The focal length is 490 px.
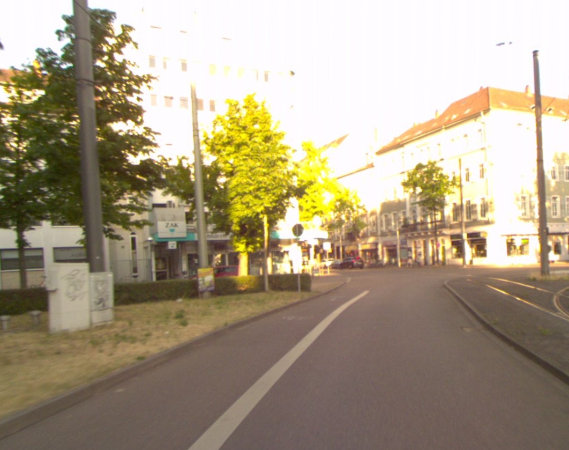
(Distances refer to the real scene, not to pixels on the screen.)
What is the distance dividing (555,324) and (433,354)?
3748mm

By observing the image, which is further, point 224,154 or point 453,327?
point 224,154

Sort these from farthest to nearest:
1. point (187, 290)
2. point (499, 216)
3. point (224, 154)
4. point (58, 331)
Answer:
1. point (499, 216)
2. point (224, 154)
3. point (187, 290)
4. point (58, 331)

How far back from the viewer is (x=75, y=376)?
6979 millimetres

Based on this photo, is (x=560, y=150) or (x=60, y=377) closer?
(x=60, y=377)

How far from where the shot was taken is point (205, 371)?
7.47 metres

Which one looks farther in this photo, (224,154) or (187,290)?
(224,154)

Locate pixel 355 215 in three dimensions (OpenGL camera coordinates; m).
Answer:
(10.90, 1.31, -71.44)

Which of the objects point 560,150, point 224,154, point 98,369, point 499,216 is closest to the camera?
point 98,369

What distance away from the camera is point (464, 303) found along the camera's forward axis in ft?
47.1

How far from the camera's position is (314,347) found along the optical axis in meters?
9.11

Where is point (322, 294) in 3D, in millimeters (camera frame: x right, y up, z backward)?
(1865, -3175, -21881)

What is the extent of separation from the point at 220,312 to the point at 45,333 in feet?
14.7

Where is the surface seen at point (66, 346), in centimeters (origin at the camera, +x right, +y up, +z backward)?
(-387, -223, -915)

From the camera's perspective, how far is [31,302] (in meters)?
15.6

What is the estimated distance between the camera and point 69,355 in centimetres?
842

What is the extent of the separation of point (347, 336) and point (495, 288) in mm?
12411

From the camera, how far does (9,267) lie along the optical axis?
116ft

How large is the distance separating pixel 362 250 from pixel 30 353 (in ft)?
237

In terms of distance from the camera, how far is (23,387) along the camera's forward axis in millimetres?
6467

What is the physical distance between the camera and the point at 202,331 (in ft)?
35.9

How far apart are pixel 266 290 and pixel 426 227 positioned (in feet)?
155

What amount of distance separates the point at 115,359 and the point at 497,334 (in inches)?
271
